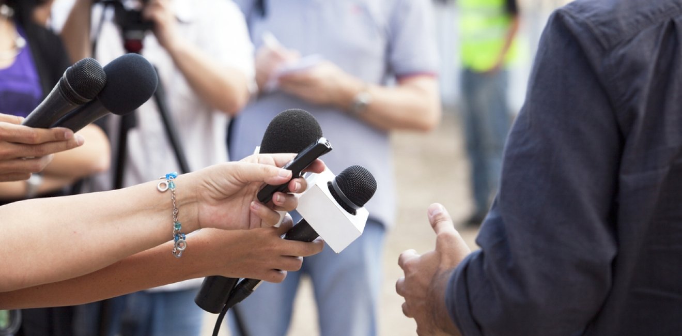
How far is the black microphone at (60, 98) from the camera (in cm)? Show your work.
Edges: (95, 59), (28, 127)
Real size across the view ≈ 9.7 cm
Apparent size = √((95 - 28)² + (127 - 59)²) = 95 px
Focal length ≈ 1880 px
Distance = focal length · real size / apparent size = 1880 · 9.7 / 95 = 192.0 cm
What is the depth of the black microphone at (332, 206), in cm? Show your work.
Edges: (349, 167), (230, 308)
Real size across the view ≈ 18.4 cm
Apparent size = √((349 - 230)² + (308 - 167)²) = 185 px
Distance = focal length · real size / apparent size = 1880 · 18.4 / 185 = 187.0 cm
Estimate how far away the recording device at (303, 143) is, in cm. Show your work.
Edges: (257, 195), (322, 134)
Real size across the view ≈ 9.3 cm
Apparent size = √((322 - 257)² + (195 - 134)²) = 89 px
Distance = focal length · real size / apparent size = 1880 · 9.3 / 89 = 196.4 cm
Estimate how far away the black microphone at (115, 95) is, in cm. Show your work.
Edges: (140, 55), (75, 132)
Real size across the view ≈ 10.5 cm
Apparent size = √((140 - 75)² + (132 - 55)²) = 101 px
Distance = focal length · real size / apparent size = 1880 · 10.5 / 101 = 195.4 cm
